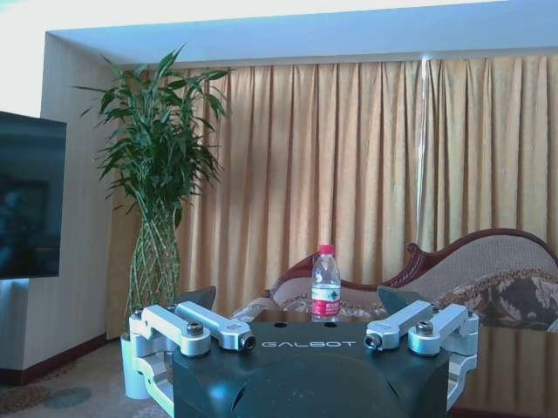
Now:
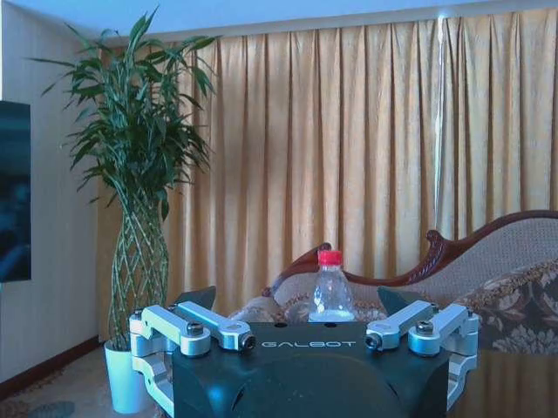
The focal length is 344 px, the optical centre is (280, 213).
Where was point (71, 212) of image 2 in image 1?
[89, 218]
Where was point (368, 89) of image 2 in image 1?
[360, 117]
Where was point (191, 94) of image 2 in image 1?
[203, 116]
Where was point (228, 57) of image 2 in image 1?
[237, 84]
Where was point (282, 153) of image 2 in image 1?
[282, 171]
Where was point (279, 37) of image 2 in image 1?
[283, 69]
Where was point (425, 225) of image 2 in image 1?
[408, 239]
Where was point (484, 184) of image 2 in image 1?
[460, 204]
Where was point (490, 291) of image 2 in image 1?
[457, 295]
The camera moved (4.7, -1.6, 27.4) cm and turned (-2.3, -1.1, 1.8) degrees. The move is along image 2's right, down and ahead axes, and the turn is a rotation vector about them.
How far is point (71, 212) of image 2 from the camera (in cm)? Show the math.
Match in image 1: (89, 218)
Lens distortion: small
With the camera's turn undone = (89, 218) rotated by (2.3, 1.1, -1.8) degrees = (98, 210)
Parallax in x = 98 - 71 = 27 px
Pixels from centre = 98 - 280 = -182 px
Depth = (focal length * move right - pixels from centre * move ahead) / parallax = (344 * 4.7 - (-182) * 27.4) / 27 = (1616.8 - (-4986.8)) / 27 = 6603.6 / 27 = 244.6 cm
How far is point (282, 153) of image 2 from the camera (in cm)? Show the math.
Match in image 1: (282, 171)
Lens distortion: small
With the camera's turn undone = (282, 171) rotated by (2.3, 1.1, -1.8) degrees = (287, 157)
Parallax in x = 287 - 282 = 5 px, too small to triangulate
Depth ≈ 245.6 cm
